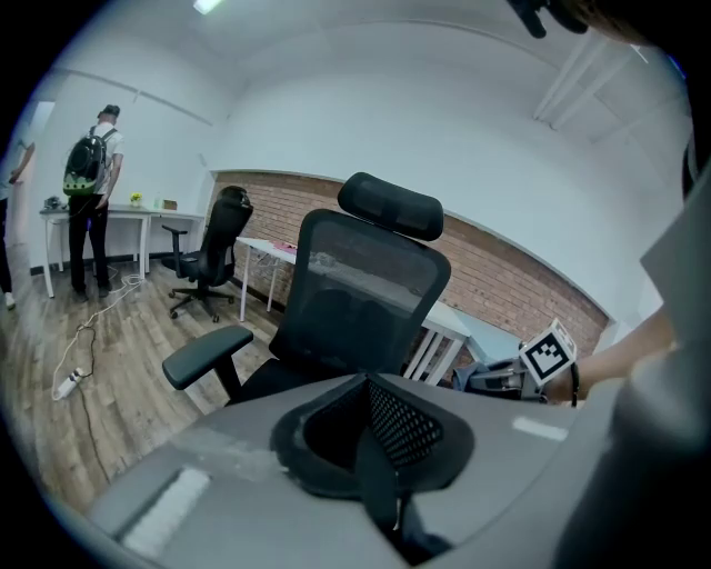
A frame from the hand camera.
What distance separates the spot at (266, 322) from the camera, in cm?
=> I'd estimate 143.0 cm.
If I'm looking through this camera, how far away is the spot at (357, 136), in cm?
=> About 109.9 cm.
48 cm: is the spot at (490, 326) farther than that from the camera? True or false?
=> True
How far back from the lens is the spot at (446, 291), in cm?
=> Estimated at 125.7 cm.
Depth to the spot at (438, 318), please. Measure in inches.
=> Maybe 32.2 in.
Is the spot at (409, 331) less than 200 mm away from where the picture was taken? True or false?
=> False
